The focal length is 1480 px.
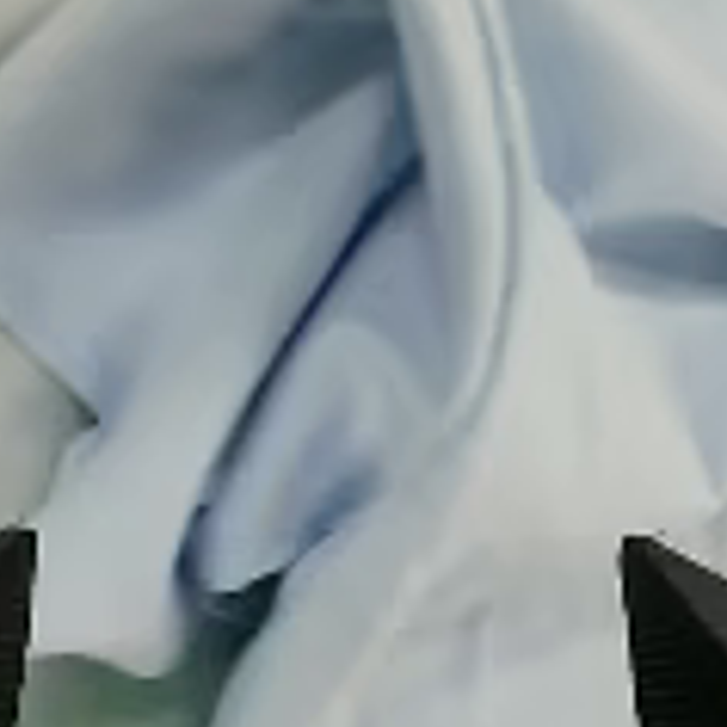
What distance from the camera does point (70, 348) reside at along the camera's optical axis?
0.831 ft

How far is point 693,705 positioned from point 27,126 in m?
0.172

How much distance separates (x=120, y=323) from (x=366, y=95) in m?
0.061

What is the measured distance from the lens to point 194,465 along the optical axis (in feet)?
0.860

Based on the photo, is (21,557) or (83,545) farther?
(83,545)

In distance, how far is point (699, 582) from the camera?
0.108 metres

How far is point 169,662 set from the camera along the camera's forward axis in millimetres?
272

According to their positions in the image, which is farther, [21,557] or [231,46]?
[231,46]

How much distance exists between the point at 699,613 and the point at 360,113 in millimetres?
180

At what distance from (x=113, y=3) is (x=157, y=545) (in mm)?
94

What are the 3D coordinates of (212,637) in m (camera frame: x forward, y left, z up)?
(0.278, 0.028, -0.052)

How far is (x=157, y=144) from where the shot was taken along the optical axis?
0.256m

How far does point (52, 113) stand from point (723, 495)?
0.177 metres

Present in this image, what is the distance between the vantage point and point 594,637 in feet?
1.083

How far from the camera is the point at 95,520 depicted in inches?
10.07

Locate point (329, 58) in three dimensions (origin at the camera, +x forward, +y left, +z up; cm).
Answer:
(26.9, 0.6, 5.6)

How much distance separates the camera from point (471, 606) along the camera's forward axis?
1.009 ft

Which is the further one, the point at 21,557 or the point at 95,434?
the point at 95,434

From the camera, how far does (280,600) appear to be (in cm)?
28.5

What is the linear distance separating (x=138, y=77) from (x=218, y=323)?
0.045m

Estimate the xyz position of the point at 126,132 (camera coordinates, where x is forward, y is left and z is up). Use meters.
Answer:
(0.253, 0.041, 0.040)
